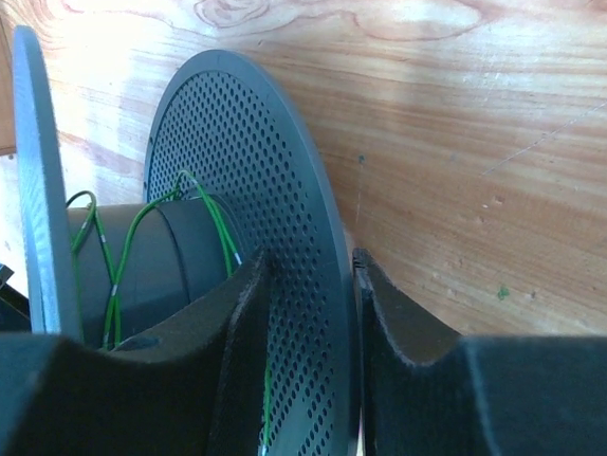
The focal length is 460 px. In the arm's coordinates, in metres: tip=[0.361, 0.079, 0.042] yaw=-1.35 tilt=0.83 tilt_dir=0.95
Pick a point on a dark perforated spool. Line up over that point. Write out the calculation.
Dark perforated spool: pixel (228, 133)
Going straight down, the gripper lands at: (317, 259)
Gap right in the image ≈ -0.048 m
Gap up in the image ≈ 0.035 m
Image right, in the arm's axes = (cos(yaw), sin(yaw)) = (cos(-1.35), sin(-1.35)) = (0.219, -0.976)
Image up, in the arm's axes = (-sin(yaw), cos(yaw)) = (0.976, 0.219)
Move = gap right * image right + gap up * image up = -0.048 * (0.219, -0.976) + 0.035 * (0.976, 0.219) = (0.024, 0.055) m
New position = tip + move = (0.361, 0.079) + (0.024, 0.055) = (0.385, 0.134) m
Length of the move = sqrt(0.024^2 + 0.055^2) = 0.060 m
Already lined up (within 0.02 m)? 0.060 >= 0.02, so no
